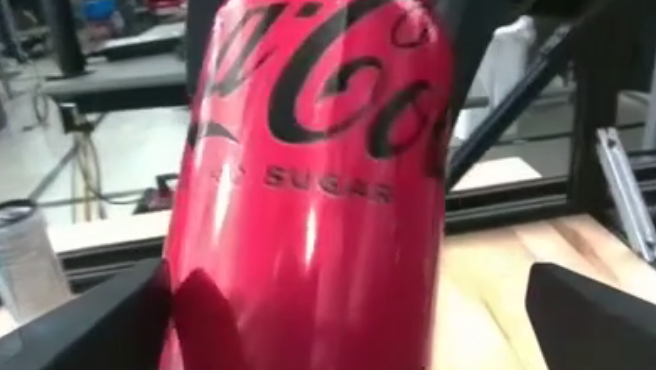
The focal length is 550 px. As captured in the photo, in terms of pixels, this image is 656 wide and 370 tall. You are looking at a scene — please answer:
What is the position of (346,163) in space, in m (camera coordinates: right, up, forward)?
(0.003, 0.004, 0.105)

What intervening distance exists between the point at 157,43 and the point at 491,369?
2.972ft

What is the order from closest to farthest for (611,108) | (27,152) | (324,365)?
(324,365) < (611,108) < (27,152)

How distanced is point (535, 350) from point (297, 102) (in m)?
0.44

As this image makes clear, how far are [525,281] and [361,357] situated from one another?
510mm

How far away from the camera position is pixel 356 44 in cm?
11.0

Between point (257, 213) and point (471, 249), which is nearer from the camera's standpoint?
point (257, 213)

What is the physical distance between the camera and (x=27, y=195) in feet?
9.48

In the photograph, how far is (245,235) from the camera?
10.1 cm

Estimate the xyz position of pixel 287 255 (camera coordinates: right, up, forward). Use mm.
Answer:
(-7, -13, 99)

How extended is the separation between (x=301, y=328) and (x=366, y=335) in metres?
0.01

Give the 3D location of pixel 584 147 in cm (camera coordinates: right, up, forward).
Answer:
(29.0, 4.2, 63.2)

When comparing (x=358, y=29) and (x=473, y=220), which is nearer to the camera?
(x=358, y=29)

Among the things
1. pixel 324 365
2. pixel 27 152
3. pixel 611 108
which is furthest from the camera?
pixel 27 152

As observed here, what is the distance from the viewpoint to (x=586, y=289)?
3.61 inches

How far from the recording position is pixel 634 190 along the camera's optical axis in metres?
0.60

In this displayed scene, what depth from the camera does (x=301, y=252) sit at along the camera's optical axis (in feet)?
0.33

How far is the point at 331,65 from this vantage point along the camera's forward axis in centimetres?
10.8

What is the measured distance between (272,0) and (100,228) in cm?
70.2

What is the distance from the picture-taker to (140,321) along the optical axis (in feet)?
0.29

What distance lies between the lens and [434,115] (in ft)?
0.39

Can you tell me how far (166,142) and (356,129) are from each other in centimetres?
336.7

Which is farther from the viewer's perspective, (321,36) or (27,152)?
(27,152)
